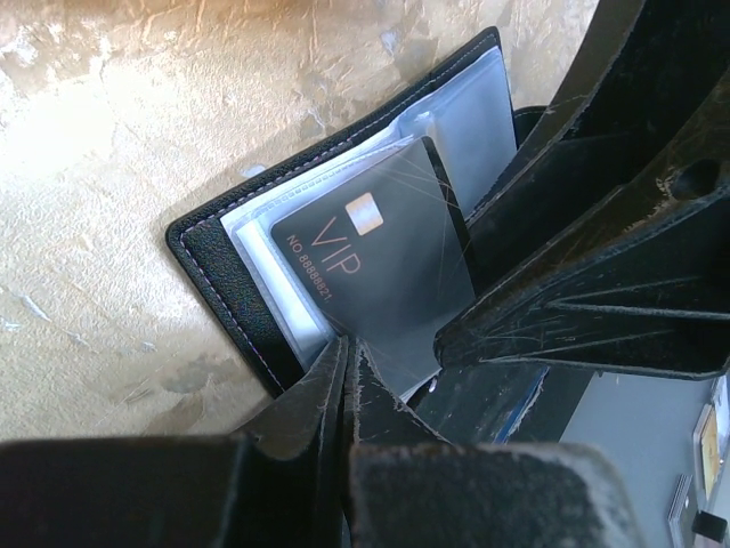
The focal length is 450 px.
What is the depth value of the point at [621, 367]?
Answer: Approximately 13.1cm.
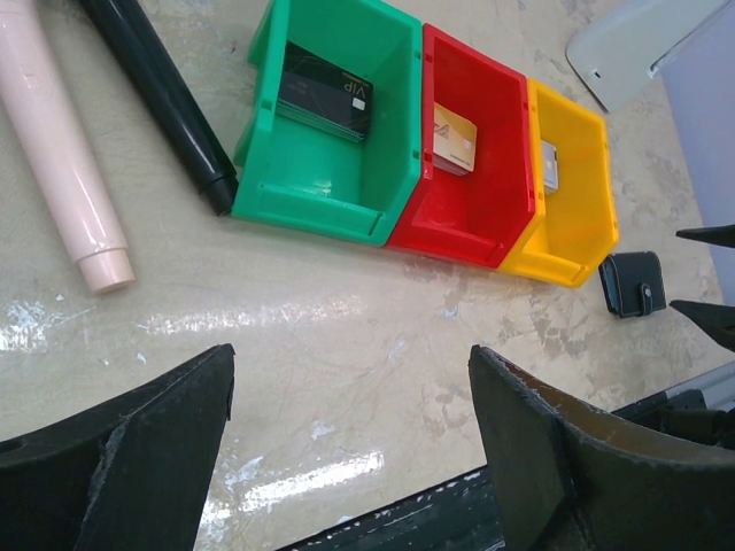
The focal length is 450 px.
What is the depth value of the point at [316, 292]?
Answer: Approximately 35.2cm.
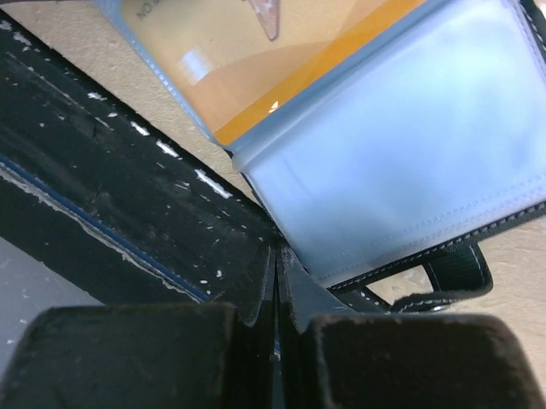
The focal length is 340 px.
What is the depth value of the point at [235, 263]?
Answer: Approximately 16.1cm.
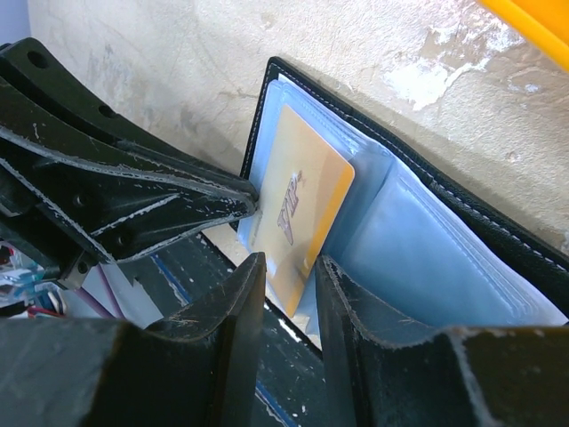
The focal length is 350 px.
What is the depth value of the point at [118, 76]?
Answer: Approximately 29.5cm.
